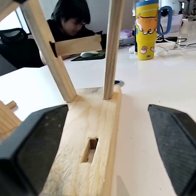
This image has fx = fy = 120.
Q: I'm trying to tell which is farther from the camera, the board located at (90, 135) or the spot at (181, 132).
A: The board located at (90, 135)
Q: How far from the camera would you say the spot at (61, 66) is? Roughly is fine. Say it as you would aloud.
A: Nine inches
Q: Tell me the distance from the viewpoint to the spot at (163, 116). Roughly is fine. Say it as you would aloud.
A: Three inches
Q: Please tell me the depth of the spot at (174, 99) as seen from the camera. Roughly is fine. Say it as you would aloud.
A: Ten inches
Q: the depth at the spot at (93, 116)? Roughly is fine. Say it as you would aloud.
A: Eight inches
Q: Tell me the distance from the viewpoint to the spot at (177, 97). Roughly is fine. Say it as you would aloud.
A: Ten inches
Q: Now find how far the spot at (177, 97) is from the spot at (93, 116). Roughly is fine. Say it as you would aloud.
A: Seven inches
